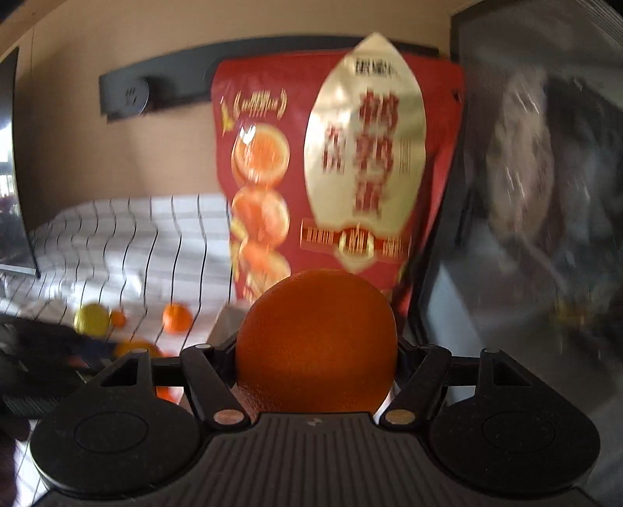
the depth at the beige wall @ (159, 143), in mm? Answer: The beige wall @ (159, 143) sits about 369 mm away.
Find the distance between pixel (176, 227) and the camera. Answer in mm. Answer: About 437 mm.
Of the big orange @ (317, 343) and pixel (463, 142), which lies nearer to the camera? Answer: The big orange @ (317, 343) is nearer the lens.
Any idea how far the big orange @ (317, 343) is from the beige wall @ (159, 143), in mm? Answer: Around 423 mm, point to point.
Does pixel (115, 282) fall at a range of less than 300 mm from the camera? Reply YES or NO. Answer: NO
